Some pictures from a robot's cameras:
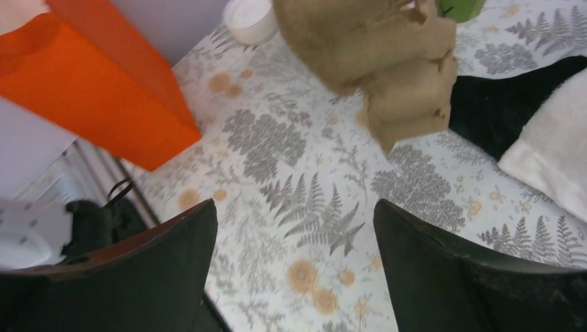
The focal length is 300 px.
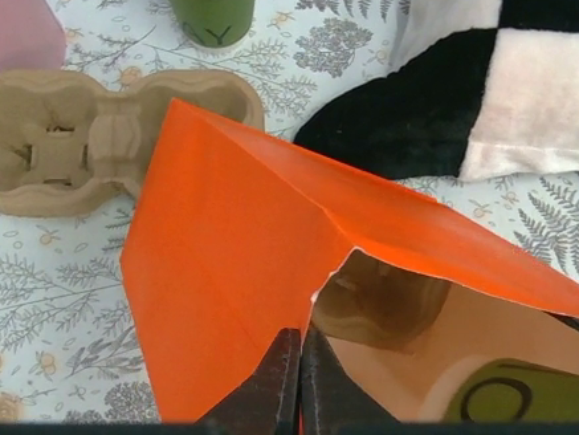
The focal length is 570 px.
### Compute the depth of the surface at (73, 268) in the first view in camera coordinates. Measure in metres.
approximately 0.069m

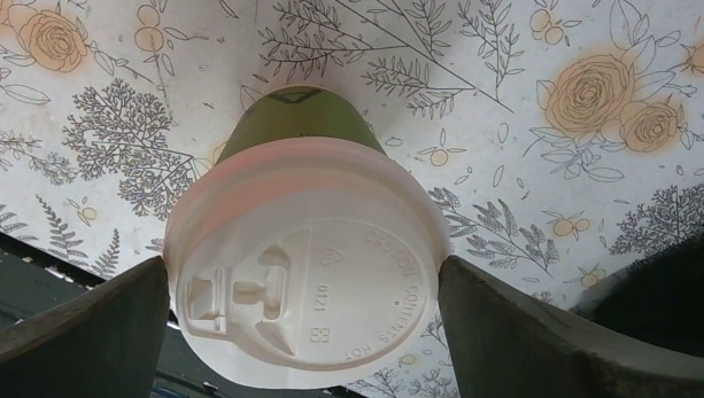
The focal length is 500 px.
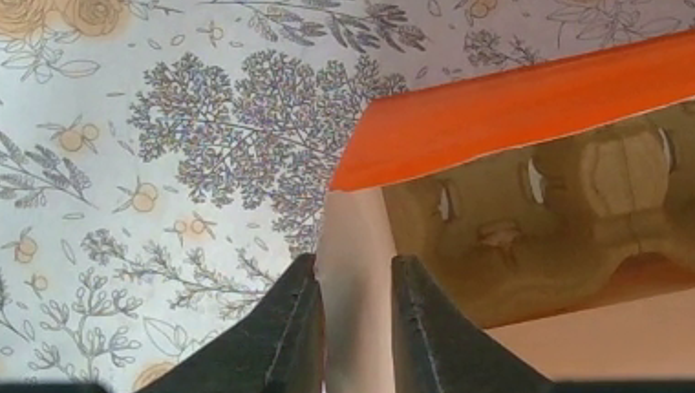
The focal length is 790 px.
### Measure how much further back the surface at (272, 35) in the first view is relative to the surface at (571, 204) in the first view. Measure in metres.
approximately 0.244m

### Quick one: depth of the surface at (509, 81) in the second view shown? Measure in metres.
approximately 0.384m

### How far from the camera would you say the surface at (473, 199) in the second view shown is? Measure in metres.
approximately 0.491m

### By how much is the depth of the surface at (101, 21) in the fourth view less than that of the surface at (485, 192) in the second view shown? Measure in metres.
0.102m

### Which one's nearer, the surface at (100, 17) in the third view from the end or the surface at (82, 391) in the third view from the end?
the surface at (82, 391) in the third view from the end

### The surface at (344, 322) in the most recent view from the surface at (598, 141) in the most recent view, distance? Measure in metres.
approximately 0.237m

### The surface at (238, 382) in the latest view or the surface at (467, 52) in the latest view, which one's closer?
the surface at (238, 382) in the latest view

